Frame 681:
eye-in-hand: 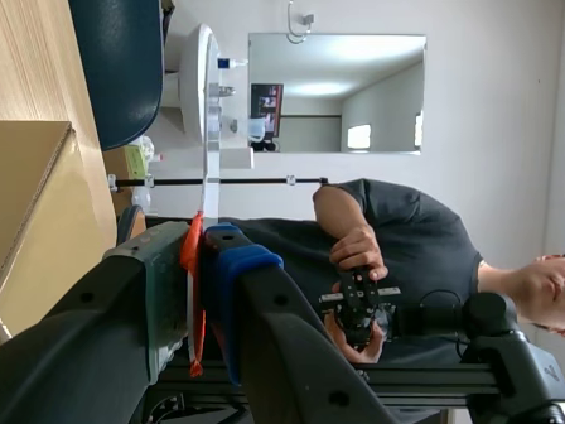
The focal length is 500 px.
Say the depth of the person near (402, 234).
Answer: 1.09m
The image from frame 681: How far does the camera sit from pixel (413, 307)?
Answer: 1.04m
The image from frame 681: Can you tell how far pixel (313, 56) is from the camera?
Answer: 2.69m
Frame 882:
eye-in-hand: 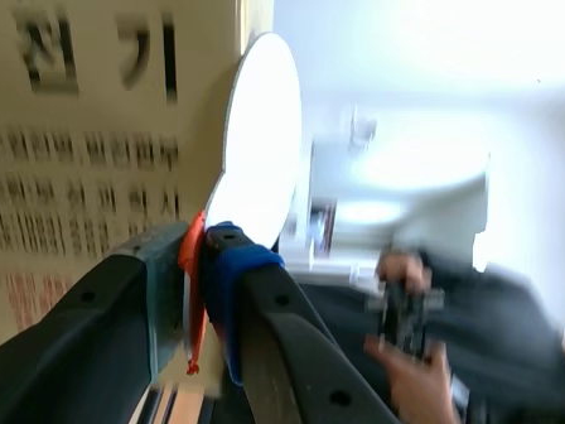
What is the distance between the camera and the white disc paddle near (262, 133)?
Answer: 0.16m
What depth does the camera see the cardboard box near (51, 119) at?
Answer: 0.14m
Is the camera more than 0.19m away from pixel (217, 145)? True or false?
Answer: false
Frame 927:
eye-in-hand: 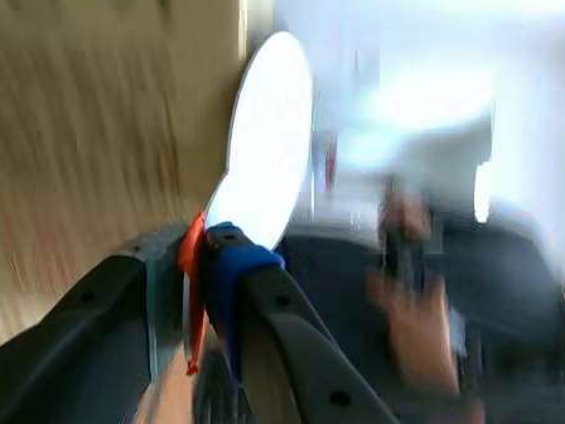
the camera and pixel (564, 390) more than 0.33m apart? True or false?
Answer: true
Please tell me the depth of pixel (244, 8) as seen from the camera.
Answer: 0.12m
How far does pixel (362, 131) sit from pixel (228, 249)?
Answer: 2.65m
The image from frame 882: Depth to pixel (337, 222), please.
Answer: 2.86m
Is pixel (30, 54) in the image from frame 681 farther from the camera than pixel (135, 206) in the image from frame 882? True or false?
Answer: true
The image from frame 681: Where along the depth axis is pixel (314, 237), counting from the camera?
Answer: 1.05m
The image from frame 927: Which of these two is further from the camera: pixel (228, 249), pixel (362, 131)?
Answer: pixel (362, 131)
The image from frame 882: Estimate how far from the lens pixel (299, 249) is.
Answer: 2.32m
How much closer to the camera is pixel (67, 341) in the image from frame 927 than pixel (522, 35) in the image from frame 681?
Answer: 2.53m
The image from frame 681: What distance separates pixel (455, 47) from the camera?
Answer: 2.60m
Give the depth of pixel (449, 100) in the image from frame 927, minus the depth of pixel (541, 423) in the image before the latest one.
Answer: 1.74m
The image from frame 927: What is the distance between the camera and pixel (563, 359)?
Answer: 0.88m
